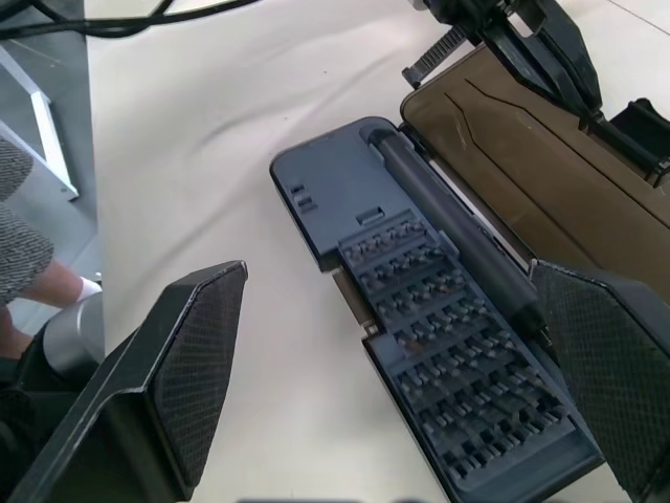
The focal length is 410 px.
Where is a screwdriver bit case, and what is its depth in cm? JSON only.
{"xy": [504, 437], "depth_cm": 15.2}
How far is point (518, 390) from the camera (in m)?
0.16
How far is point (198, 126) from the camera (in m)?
0.31
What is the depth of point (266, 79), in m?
0.32
